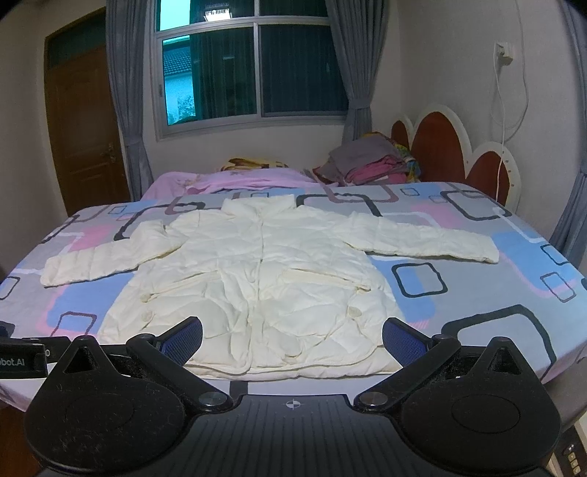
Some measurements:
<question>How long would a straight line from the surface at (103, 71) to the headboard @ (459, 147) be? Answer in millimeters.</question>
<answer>2702 mm</answer>
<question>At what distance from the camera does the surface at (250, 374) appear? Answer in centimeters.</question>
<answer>33.9 cm</answer>
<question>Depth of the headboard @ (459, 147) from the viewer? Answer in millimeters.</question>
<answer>1305 mm</answer>
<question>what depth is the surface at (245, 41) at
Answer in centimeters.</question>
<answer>168.7 cm</answer>
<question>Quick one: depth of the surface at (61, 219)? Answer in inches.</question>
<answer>79.6 in</answer>
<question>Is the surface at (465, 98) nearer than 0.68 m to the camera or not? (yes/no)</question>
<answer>no</answer>
